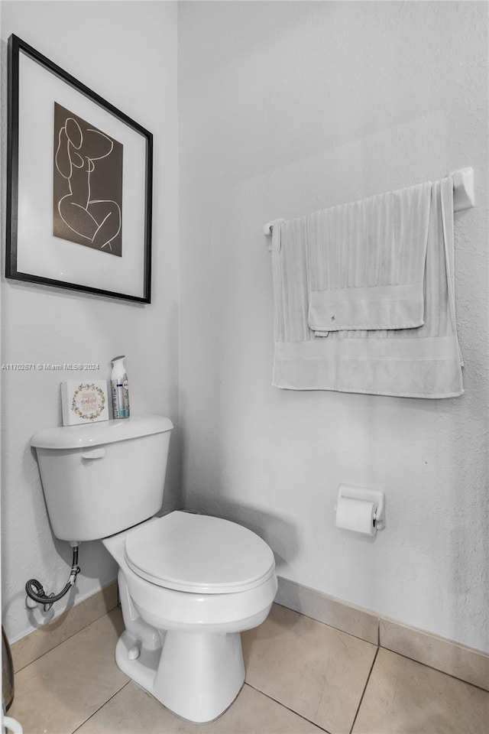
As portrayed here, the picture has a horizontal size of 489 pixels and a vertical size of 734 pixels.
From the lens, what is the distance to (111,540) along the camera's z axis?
118cm

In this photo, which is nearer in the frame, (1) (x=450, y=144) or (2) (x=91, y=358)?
(1) (x=450, y=144)

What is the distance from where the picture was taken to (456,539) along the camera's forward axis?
1.09 metres

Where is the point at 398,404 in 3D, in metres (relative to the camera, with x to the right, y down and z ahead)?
(0.45, 0.11, 1.16)

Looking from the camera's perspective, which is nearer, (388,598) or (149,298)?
(388,598)

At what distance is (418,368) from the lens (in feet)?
3.51

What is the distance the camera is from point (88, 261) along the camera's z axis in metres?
1.29

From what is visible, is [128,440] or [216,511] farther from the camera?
[216,511]

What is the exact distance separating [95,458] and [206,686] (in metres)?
0.64

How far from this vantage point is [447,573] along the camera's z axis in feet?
3.63

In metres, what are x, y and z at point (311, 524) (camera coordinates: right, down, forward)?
(0.22, 0.53, 1.32)

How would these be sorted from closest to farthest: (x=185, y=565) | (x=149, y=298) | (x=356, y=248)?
(x=185, y=565) < (x=356, y=248) < (x=149, y=298)

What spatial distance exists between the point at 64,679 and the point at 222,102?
1958 millimetres

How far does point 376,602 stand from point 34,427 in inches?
45.5

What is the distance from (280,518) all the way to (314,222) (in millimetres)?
989

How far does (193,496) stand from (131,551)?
0.57 m

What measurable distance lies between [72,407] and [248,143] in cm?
110

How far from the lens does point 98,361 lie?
4.36ft

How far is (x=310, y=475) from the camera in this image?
4.32ft

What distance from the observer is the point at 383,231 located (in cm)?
111

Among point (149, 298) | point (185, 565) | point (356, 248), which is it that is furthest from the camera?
point (149, 298)

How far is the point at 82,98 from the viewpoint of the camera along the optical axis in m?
1.26

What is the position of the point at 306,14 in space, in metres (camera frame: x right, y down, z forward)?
(0.21, -1.16, 1.31)
